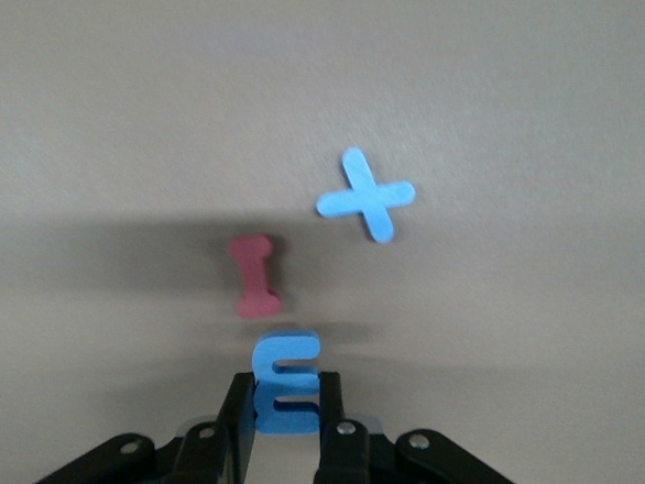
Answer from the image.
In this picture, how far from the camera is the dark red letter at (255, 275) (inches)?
~6.4 in.
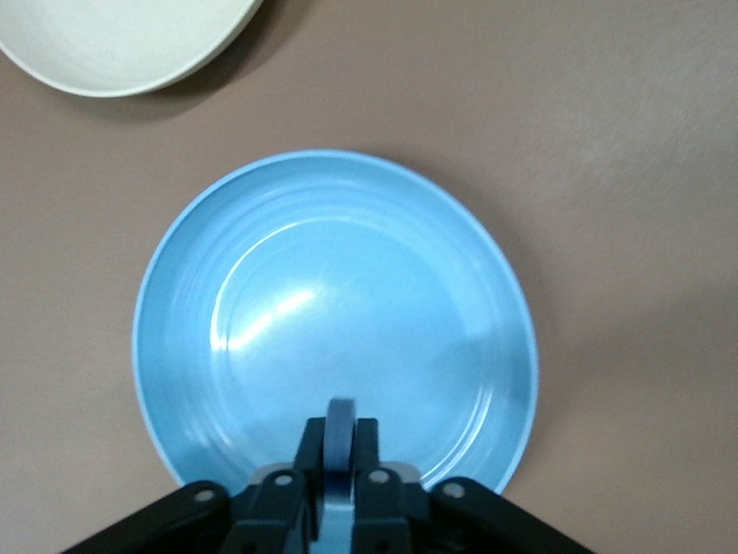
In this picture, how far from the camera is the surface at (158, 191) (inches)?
~9.9 in.
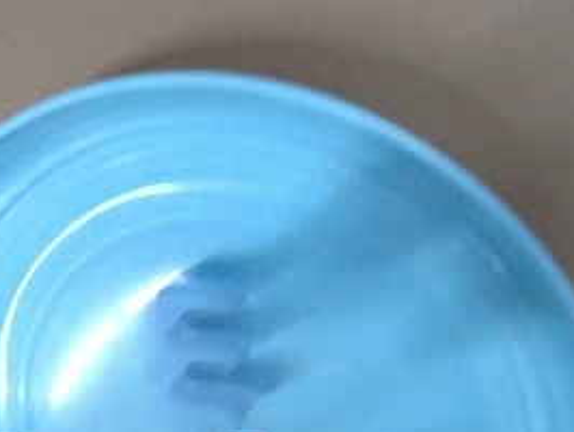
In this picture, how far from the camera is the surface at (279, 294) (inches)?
~8.4 in.
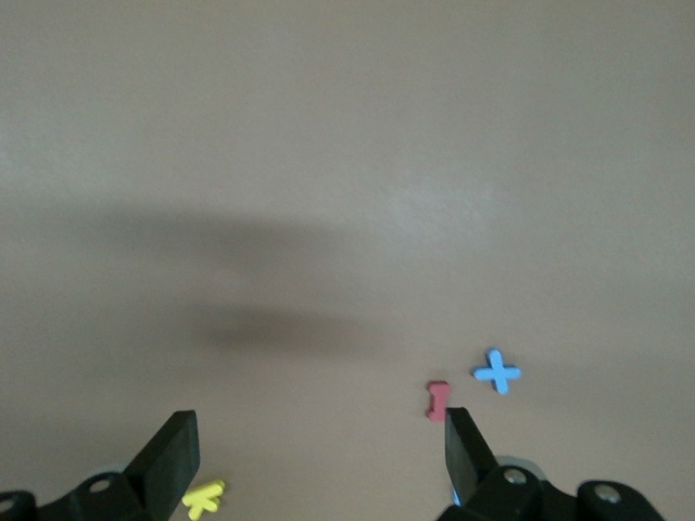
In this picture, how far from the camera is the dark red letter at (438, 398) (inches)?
~13.5 in.
